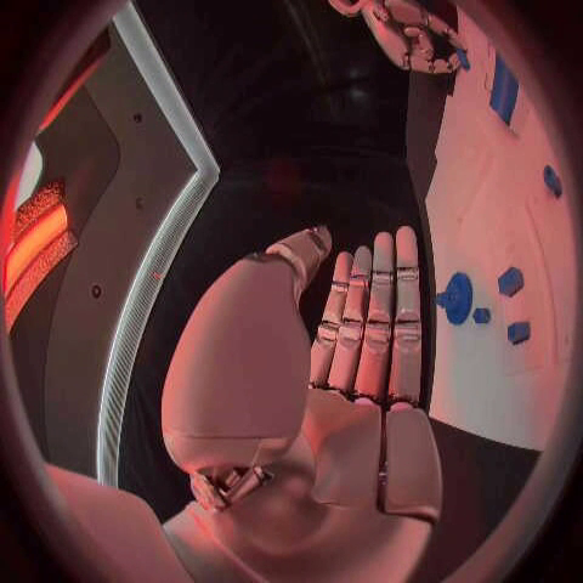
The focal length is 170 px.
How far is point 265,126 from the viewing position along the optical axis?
81.6 centimetres

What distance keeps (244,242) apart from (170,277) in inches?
24.13

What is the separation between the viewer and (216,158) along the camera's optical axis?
1.09 m

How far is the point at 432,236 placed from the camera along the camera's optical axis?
0.26 m

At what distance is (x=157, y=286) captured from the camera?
925 mm

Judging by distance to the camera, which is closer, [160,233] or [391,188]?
[391,188]

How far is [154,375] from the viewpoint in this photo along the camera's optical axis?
743 millimetres

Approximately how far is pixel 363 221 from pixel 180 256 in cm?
109.2

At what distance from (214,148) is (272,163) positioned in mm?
571

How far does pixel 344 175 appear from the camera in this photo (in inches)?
27.07

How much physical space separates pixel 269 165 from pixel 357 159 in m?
0.52

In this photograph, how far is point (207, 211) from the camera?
3.276 feet

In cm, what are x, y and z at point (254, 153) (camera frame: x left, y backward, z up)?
(26.5, -96.5, 75.2)

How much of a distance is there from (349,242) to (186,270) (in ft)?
2.97

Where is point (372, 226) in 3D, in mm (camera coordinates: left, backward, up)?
(-296, -566, 197)

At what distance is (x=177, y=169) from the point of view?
937 millimetres

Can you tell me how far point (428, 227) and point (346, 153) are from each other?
63.6cm

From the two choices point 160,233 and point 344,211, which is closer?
point 344,211

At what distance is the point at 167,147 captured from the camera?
0.82m

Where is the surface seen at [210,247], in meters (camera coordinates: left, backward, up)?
(0.469, -0.861, 0.202)
